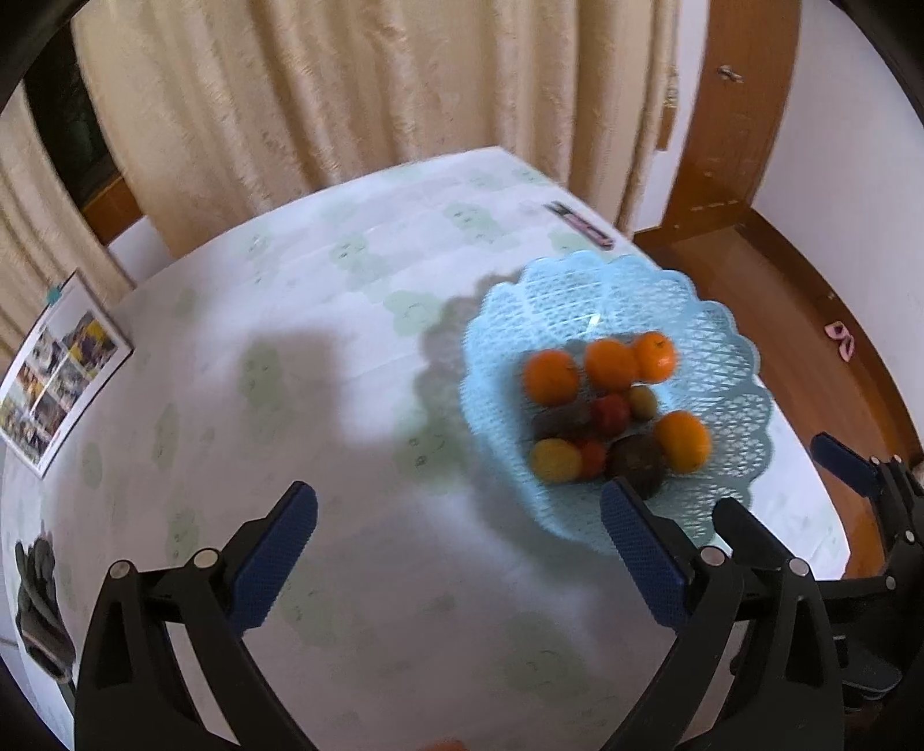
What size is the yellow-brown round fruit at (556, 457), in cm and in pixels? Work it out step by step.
True span ≈ 2.5 cm
Opposite edges: (556, 438), (556, 482)
Span in pixels = 482 - 438 = 44 px
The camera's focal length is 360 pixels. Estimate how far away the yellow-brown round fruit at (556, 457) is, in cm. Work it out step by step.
Depth = focal length * true span / span in pixels = 360 * 2.5 / 44 = 20.5 cm
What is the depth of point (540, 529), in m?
0.201
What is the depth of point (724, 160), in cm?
106.7
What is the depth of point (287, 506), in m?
0.089
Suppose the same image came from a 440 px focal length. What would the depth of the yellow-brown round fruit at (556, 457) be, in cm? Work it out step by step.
Depth = focal length * true span / span in pixels = 440 * 2.5 / 44 = 25.0 cm
